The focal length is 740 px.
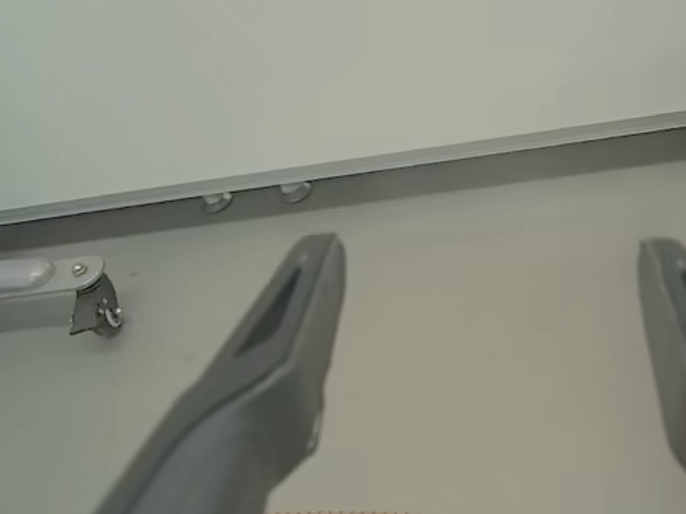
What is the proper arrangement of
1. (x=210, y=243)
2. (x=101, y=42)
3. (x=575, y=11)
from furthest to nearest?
(x=210, y=243)
(x=101, y=42)
(x=575, y=11)

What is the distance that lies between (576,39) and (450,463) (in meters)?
0.39

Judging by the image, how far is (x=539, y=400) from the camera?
58.8cm

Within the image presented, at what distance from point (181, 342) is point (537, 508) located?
399 mm

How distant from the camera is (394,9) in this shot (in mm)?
664

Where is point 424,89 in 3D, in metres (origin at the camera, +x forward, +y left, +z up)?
(0.715, -0.080, 0.164)

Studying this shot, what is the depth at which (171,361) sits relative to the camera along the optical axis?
763 millimetres

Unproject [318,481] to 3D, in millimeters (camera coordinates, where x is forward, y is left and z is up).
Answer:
(611, 16, -176)

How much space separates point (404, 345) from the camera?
678 millimetres

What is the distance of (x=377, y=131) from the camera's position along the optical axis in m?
0.76

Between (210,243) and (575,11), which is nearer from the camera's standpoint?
(575,11)

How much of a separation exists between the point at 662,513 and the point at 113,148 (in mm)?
639

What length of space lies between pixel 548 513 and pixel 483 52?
1.328ft

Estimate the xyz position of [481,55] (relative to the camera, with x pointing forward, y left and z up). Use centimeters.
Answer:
(67.8, -13.1, 19.1)

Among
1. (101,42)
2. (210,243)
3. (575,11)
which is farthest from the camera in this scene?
(210,243)

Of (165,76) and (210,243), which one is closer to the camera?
(165,76)

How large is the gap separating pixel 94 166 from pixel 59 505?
1.160 ft

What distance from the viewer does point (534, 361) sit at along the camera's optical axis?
2.025 ft

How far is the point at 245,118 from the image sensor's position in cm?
77.4

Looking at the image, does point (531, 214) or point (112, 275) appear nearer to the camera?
point (531, 214)

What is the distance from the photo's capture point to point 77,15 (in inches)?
28.39

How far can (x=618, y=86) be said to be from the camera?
671 millimetres

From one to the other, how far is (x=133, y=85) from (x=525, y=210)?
16.38 inches
